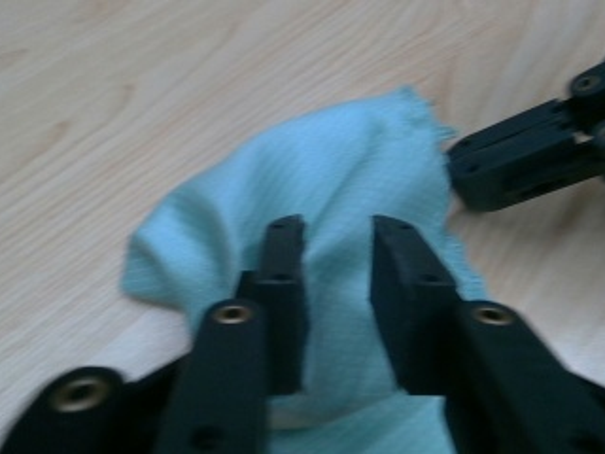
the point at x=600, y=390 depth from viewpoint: 0.061 metres
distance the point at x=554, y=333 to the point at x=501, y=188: 0.051 metres
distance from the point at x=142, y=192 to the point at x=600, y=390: 0.149 metres
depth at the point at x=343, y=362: 0.093 metres
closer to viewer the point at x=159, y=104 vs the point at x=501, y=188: The point at x=501, y=188
